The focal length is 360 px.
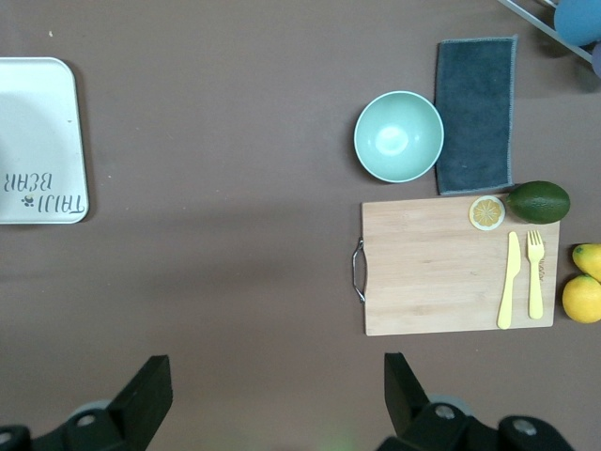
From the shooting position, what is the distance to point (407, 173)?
0.567 m

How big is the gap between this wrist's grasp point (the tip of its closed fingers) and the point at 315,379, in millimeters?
544

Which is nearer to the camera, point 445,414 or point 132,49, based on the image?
point 445,414

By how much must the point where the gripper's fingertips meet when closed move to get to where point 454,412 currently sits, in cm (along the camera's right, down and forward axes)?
(5.4, -0.7, -6.2)

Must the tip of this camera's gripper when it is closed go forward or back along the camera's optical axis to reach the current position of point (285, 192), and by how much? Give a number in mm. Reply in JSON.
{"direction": "forward", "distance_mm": 441}

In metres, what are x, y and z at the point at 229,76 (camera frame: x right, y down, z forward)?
(-0.116, -0.239, 0.575)

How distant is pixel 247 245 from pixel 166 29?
36.6 centimetres

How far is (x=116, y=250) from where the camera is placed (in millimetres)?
627

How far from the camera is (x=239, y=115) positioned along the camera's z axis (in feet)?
1.919

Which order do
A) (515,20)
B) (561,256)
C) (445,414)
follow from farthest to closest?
(561,256) → (515,20) → (445,414)

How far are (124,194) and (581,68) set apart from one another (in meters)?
0.764

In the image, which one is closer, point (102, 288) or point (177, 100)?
point (177, 100)

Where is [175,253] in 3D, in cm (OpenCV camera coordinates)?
(-22.0, 4.5, 62.6)

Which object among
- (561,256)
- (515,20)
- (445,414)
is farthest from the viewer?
(561,256)

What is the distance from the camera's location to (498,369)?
652mm

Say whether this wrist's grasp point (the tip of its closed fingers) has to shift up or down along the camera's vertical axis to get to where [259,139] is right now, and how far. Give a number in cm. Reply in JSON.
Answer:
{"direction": "up", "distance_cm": 20.2}

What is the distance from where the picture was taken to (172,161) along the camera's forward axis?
599mm

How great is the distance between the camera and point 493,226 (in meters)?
0.599

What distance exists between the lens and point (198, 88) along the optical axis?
579mm

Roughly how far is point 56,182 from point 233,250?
317mm

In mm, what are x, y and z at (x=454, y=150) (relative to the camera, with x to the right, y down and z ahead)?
(247, -123, 586)

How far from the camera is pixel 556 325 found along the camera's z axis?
2.088 feet

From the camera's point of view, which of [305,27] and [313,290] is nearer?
[305,27]

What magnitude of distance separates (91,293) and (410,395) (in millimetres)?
670

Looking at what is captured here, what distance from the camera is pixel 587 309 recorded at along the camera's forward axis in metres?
0.586

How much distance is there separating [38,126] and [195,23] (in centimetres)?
31.0

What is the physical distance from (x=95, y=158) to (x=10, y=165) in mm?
144
